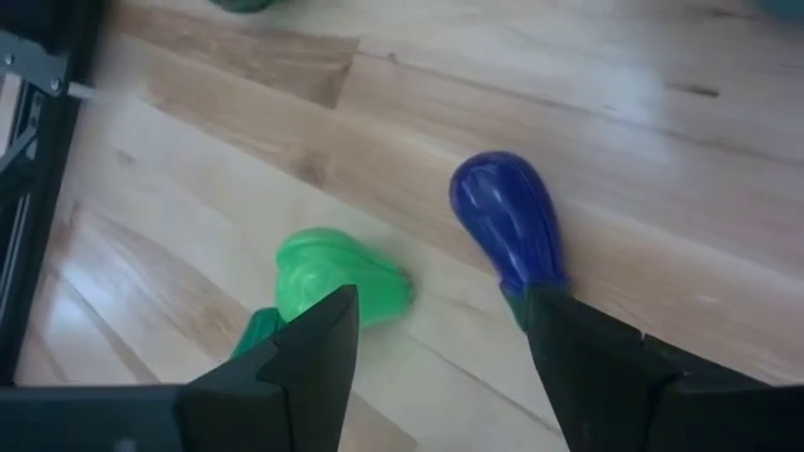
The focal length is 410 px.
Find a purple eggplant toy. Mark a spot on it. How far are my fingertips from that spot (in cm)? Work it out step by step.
Where the fingertips would meet: pixel (442, 298), depth: about 10.9 cm
Purple eggplant toy: pixel (508, 232), depth: about 14.6 cm
Ahead = object depth - fingertip depth = 14.6 - 10.9 = 3.7 cm
Right of the fingertips: about 2.7 cm
Down from the fingertips: about -1.7 cm
Total distance = sqrt(ahead^2 + right^2 + down^2) = sqrt(3.7^2 + 2.7^2 + (-1.7)^2) = 4.9 cm
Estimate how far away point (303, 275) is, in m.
0.173
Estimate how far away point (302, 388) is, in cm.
6.4
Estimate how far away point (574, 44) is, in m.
0.166
